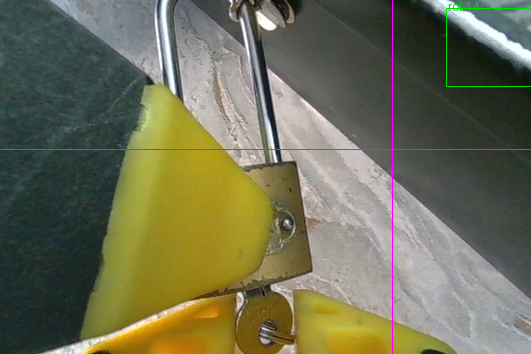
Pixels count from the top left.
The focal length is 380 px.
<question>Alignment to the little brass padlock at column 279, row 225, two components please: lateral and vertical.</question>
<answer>Centering the claw on the little brass padlock at column 279, row 225 means moving it 0.3 centimetres to the right and 2.5 centimetres up.</answer>
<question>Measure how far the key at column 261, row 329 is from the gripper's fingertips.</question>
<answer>The Euclidean distance from the gripper fingertips to the key at column 261, row 329 is 1.1 centimetres.</answer>
